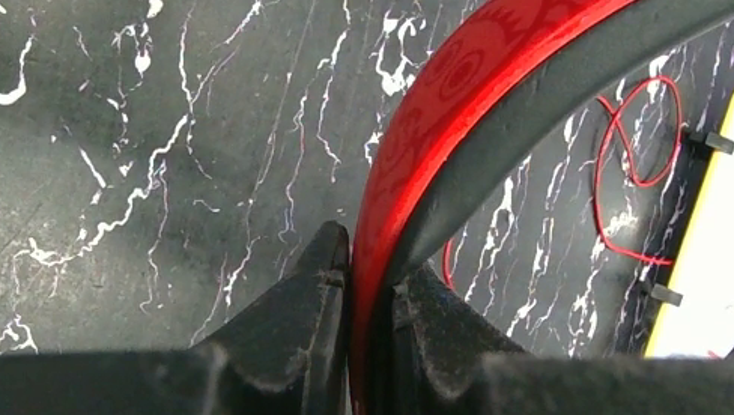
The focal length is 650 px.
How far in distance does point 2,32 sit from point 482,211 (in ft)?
0.946

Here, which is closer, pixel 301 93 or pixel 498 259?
pixel 301 93

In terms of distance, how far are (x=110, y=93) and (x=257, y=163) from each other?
2.92 inches

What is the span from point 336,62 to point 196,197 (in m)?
0.093

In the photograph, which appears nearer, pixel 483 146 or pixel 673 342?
pixel 483 146

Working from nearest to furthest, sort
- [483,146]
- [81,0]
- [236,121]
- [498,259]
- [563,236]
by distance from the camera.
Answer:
1. [483,146]
2. [81,0]
3. [236,121]
4. [498,259]
5. [563,236]

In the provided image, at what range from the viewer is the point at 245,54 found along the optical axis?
277 millimetres

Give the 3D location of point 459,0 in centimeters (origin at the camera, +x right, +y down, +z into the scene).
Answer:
(5.2, -11.6, 35.6)

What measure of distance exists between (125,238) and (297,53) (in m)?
0.109

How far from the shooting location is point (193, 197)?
0.278 m

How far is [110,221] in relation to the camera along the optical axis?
0.257 meters

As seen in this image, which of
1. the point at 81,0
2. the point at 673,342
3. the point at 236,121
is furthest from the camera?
the point at 673,342

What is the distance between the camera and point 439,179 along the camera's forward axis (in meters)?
0.103

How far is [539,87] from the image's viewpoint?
9.9cm

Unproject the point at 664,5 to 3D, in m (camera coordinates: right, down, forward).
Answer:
(0.045, -0.030, 0.095)

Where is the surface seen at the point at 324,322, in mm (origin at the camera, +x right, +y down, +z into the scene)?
(-6, 16, 92)

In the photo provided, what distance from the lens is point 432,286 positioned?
0.106 meters

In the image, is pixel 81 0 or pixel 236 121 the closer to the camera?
pixel 81 0

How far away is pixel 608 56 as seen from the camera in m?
0.098

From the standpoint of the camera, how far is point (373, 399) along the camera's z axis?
0.358 feet

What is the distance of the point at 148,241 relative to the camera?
26.9cm

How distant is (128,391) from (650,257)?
0.647 metres
